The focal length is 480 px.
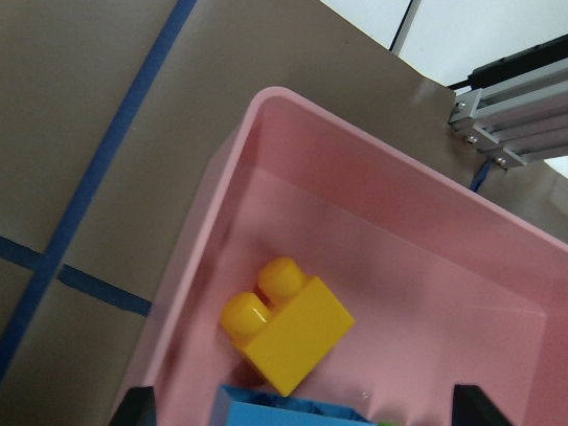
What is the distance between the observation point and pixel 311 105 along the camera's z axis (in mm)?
216

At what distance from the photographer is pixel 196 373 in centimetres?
29.2

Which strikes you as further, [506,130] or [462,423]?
[506,130]

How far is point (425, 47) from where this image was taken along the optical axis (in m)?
0.45

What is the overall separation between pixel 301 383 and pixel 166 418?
88mm

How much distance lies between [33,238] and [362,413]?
238 millimetres

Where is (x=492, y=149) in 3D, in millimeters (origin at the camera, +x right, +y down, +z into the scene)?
(157, -48, 372)

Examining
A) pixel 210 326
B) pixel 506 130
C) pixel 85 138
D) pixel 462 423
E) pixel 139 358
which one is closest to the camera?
pixel 462 423

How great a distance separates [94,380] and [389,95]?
272 millimetres

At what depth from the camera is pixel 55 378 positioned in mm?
265

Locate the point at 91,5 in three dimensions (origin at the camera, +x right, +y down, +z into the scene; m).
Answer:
(-0.112, -0.121, 0.280)

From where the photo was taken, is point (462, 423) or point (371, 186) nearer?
point (462, 423)

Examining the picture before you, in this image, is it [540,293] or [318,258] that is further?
[540,293]

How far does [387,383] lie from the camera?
0.34 metres

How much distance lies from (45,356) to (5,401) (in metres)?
0.03

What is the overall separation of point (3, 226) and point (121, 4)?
145 mm

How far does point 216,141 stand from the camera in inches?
12.03

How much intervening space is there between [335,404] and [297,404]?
35 millimetres

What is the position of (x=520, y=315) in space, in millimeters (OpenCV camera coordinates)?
(188, 82, 392)

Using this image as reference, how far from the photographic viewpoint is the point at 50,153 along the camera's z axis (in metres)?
0.27

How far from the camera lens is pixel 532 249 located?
0.29m

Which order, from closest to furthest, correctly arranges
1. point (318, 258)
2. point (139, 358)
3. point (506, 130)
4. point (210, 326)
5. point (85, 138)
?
point (139, 358)
point (85, 138)
point (210, 326)
point (318, 258)
point (506, 130)

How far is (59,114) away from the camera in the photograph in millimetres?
271
